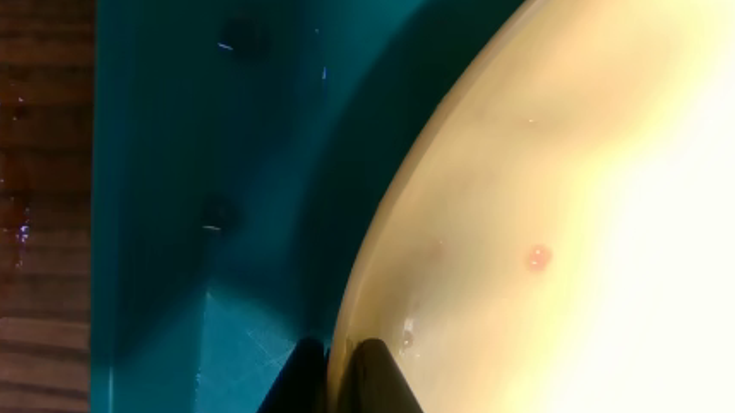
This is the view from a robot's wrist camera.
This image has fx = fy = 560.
(1) Please report the distance between the lens and the point at column 36, row 38. Tell me briefly.
Solution: Close to 7.8cm.
(2) Compute the depth of the cream plate seen at column 612, row 203 in camera coordinates. Tell me briefly.
Solution: It's roughly 9.3cm from the lens.
(3) How far does the camera sit from the point at column 600, row 271? Tell me briefly.
Solution: Depth: 9.9cm.
(4) Can you tell if the point at column 23, row 333 is more than 20cm away from the camera?
Solution: No
(5) In this photo, does the point at column 667, row 345 lie less than 4cm from the point the shot was taken from?
Solution: No
(6) Next, the distance between the point at column 48, row 62 and the point at column 600, row 271. Tell me briefly.
Solution: ~9.6cm
